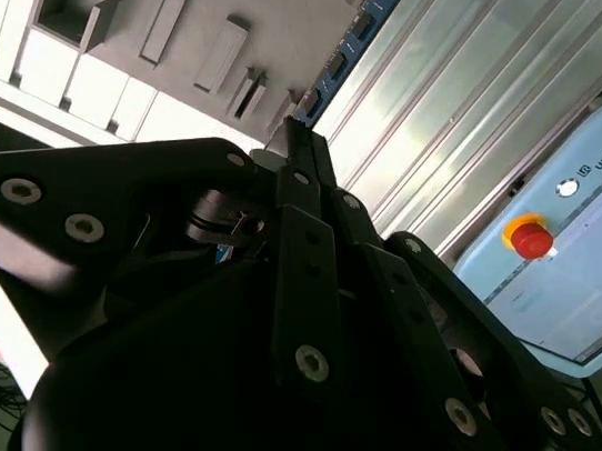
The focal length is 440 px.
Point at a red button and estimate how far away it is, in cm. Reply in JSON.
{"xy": [532, 240], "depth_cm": 35.1}
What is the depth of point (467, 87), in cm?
34.3
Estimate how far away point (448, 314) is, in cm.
10.7
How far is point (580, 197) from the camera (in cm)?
35.5
